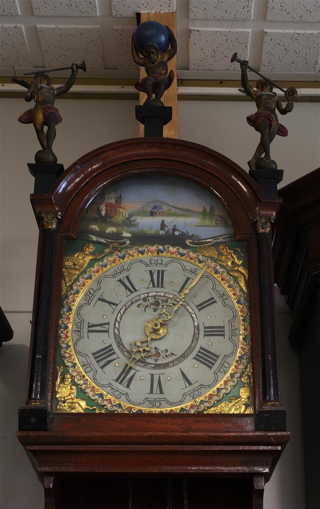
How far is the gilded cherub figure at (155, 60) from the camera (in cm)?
241.0
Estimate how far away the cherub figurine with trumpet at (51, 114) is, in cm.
236.5
